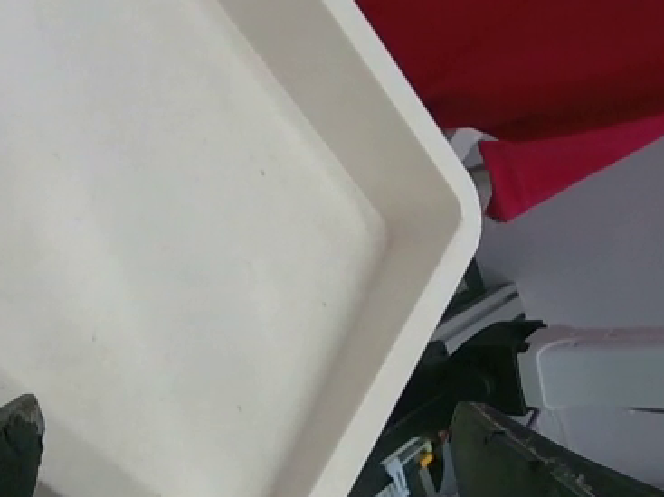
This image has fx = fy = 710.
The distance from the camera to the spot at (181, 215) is 9.4 inches.
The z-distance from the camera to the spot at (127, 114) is 9.1 inches.
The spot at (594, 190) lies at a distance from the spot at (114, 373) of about 29.7 inches.
